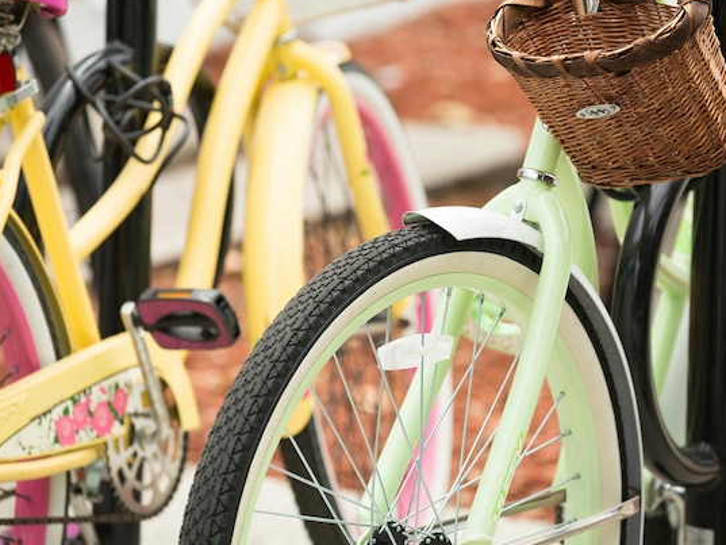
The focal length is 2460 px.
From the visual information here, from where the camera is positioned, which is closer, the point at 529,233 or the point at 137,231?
the point at 529,233

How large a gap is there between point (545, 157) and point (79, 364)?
97 centimetres

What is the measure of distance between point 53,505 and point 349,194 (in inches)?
85.9

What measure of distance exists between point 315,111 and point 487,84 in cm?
782

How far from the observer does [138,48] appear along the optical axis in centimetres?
455

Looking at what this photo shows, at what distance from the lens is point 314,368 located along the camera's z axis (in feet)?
9.45

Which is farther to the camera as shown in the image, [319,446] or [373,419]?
[373,419]

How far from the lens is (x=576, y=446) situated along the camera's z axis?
345 centimetres

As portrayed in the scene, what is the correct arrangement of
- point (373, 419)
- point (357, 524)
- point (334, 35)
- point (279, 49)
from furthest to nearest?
point (334, 35)
point (373, 419)
point (279, 49)
point (357, 524)

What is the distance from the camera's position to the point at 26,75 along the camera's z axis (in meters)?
3.95

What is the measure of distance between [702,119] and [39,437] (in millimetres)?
1215

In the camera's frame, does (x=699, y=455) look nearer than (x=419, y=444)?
No

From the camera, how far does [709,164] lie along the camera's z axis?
3.24 m

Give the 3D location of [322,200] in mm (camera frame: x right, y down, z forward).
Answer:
(-88, -156, 5341)

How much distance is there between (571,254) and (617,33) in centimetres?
30

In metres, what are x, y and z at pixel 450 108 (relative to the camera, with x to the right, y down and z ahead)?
(0.43, -0.80, 11.96)

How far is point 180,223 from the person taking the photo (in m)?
9.05

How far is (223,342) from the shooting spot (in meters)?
4.11

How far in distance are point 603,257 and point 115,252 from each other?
447cm

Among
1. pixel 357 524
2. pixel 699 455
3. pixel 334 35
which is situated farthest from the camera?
pixel 334 35

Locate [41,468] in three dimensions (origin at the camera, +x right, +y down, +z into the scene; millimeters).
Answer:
(-493, 300, 3764)

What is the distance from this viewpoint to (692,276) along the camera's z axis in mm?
4008

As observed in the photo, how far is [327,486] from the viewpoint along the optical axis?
4.67 m
